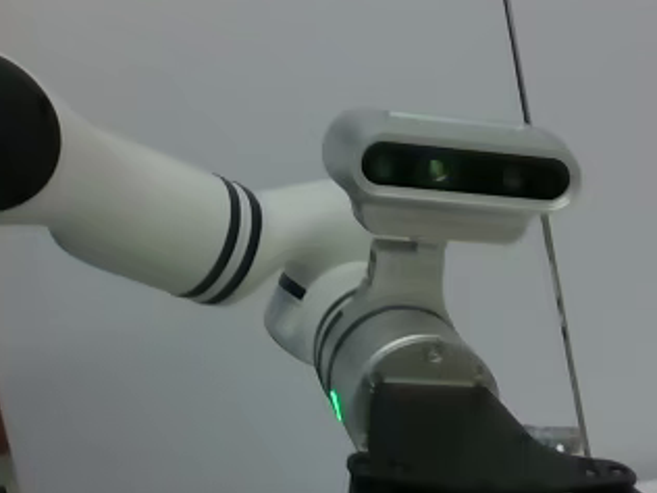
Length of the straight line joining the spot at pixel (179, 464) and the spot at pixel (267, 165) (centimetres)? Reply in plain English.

I get 21.8 cm.

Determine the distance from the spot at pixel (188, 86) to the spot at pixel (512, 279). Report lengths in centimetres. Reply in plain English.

Roughly 25.7 cm in a straight line.

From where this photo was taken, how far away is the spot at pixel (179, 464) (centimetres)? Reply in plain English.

Estimated at 87.8 cm.

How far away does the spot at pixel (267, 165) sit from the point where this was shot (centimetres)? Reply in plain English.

The camera is 86.2 cm from the spot at pixel (267, 165).

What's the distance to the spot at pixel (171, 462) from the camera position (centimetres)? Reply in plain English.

It's about 87.9 cm away.

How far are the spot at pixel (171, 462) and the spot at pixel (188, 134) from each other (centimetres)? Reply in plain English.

Roughly 22.8 cm.

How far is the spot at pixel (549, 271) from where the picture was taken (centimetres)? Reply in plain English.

Approximately 86.4 cm.

